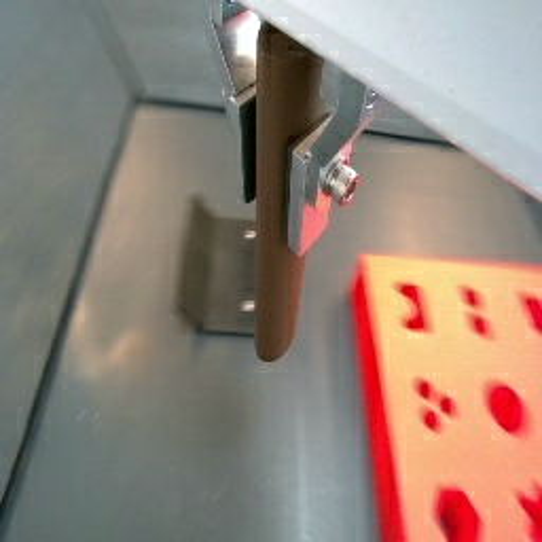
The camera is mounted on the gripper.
depth order the surface at (x=394, y=246) vs the surface at (x=284, y=462) - farther: The surface at (x=394, y=246)
camera-to-surface at (x=128, y=284) distance: 37.1 cm
sensor-to-surface at (x=229, y=344) distance: 35.1 cm
the surface at (x=496, y=502) depth (from camera): 25.8 cm
the surface at (x=303, y=481) distance from lens: 29.9 cm
